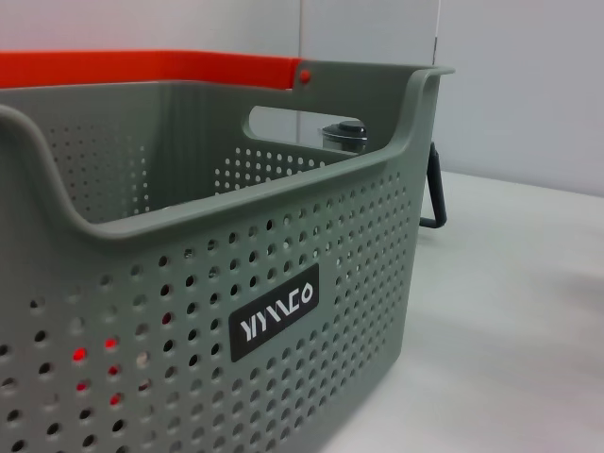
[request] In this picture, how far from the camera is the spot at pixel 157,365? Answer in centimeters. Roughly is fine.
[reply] 19
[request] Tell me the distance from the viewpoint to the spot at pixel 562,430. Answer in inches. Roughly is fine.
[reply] 13
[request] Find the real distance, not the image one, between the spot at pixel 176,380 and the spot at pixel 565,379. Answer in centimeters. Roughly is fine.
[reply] 29
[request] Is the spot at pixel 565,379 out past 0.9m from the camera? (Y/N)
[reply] N.
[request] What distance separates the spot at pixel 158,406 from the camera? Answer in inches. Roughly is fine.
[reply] 8
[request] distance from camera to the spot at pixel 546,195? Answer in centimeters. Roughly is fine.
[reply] 83
